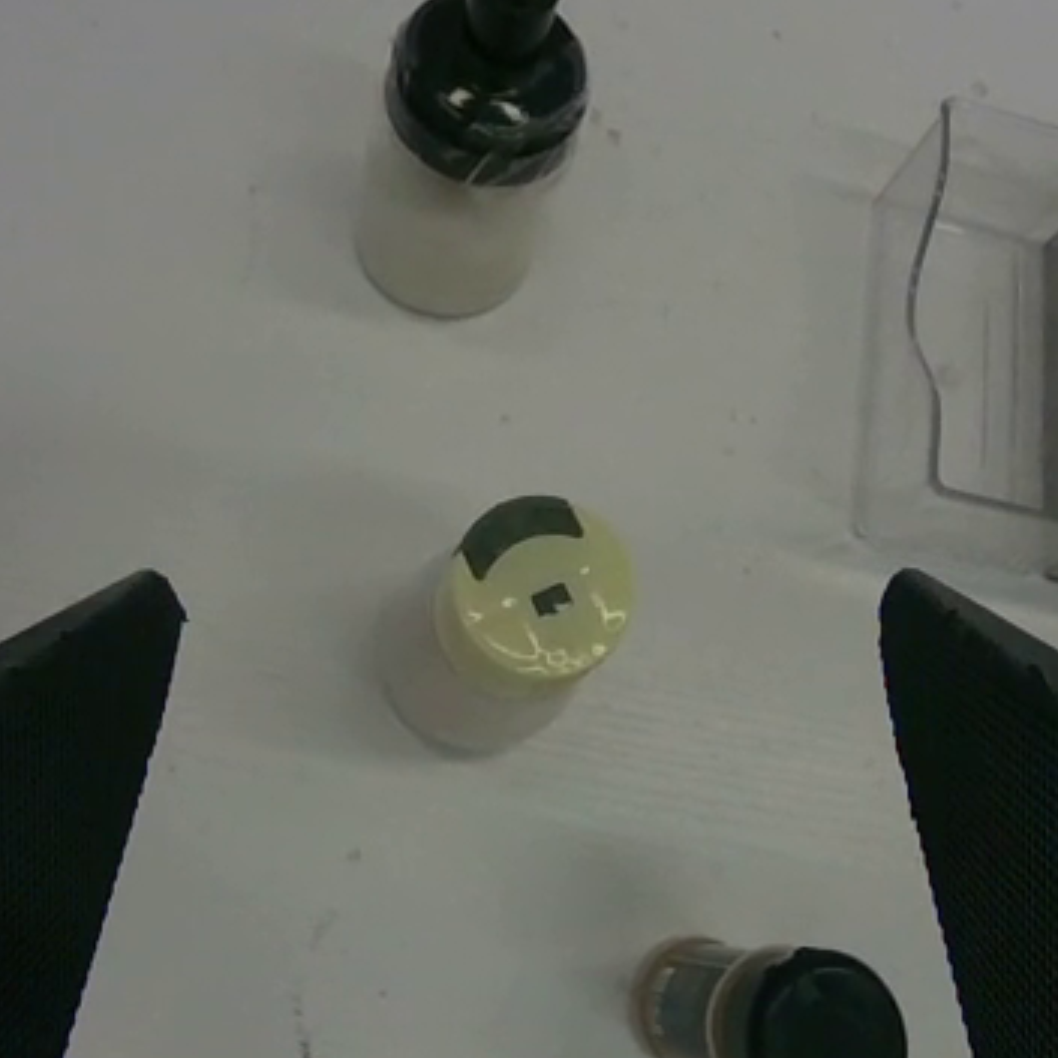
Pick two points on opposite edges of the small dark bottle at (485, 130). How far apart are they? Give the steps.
Actual size ≈ 5.2 cm
Edge pixels: (386, 110), (568, 148)
Apparent size = √((568 − 386)² + (148 − 110)²) = 186 px
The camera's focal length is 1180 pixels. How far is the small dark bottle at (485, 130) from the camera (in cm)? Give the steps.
Depth = focal length × actual size / apparent size = 1180 × 5.2 / 186 = 33.0 cm
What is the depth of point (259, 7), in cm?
45.0
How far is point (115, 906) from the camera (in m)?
0.338
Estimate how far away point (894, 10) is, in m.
0.528
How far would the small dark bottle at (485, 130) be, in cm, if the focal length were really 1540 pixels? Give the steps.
Depth = focal length × actual size / apparent size = 1540 × 5.2 / 186 = 43.1 cm
